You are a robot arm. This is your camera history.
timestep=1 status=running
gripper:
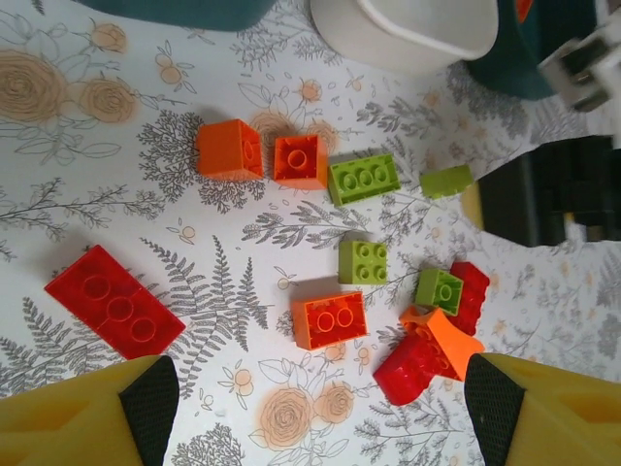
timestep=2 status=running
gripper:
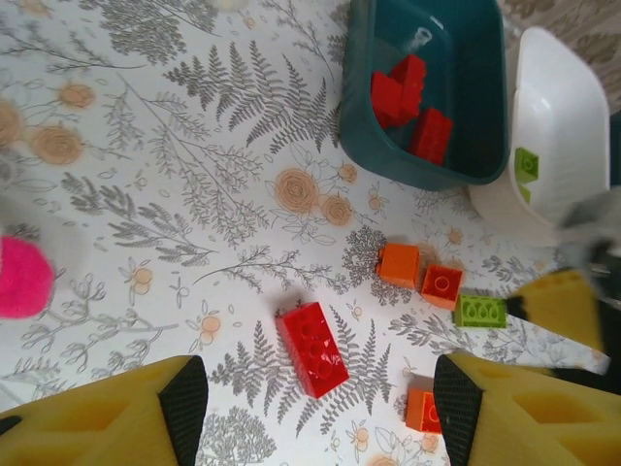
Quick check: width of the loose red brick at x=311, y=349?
about 35 millimeters

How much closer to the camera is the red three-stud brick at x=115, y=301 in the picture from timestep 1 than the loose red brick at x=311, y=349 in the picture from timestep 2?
86 millimeters

